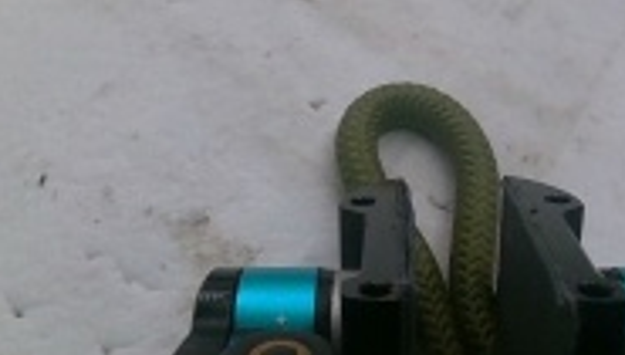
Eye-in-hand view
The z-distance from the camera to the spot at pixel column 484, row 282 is 9.8 centimetres.
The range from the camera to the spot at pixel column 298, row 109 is 13.4 centimetres.
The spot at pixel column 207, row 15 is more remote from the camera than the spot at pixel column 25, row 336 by 3.8 centimetres.
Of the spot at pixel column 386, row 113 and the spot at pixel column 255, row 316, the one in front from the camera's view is the spot at pixel column 255, row 316.
